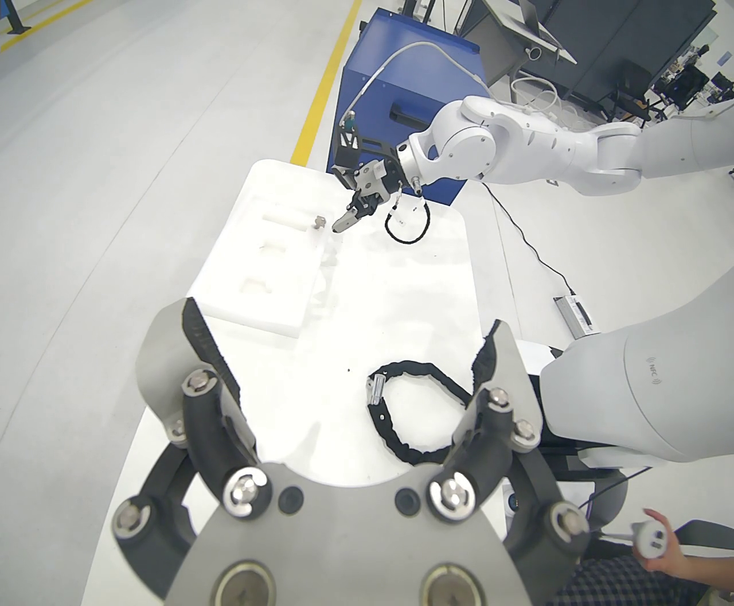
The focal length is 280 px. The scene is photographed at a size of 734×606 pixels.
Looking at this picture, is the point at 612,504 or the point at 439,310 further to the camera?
the point at 612,504

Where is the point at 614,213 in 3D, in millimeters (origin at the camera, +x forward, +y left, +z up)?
(2294, -2337, 839)

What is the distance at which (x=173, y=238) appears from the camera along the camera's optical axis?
1210 mm

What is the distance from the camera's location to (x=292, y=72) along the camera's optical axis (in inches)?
81.84

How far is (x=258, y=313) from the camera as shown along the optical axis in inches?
18.58

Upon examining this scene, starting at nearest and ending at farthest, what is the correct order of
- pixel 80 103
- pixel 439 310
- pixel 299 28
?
pixel 439 310, pixel 80 103, pixel 299 28

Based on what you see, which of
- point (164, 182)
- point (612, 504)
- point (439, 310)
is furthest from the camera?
point (164, 182)

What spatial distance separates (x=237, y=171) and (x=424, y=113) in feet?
3.87

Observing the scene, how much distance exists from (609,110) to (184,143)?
510.6 centimetres

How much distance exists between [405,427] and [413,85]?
2.553 feet

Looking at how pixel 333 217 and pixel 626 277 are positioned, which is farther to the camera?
pixel 626 277

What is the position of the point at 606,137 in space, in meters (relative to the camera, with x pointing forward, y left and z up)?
(0.358, -0.361, 0.242)

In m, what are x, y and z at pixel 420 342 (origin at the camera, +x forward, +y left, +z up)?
(0.561, -0.141, -0.070)

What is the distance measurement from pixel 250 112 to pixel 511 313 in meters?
2.04

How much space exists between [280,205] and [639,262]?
2.85 m

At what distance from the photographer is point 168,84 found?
1717 mm

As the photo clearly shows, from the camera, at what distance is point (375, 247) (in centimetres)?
65.8

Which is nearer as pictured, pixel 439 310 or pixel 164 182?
pixel 439 310

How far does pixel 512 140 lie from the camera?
36.5cm

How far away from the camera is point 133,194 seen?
1271 millimetres

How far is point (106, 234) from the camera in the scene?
1149 mm

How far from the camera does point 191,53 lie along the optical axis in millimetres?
1949

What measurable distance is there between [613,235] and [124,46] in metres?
4.12
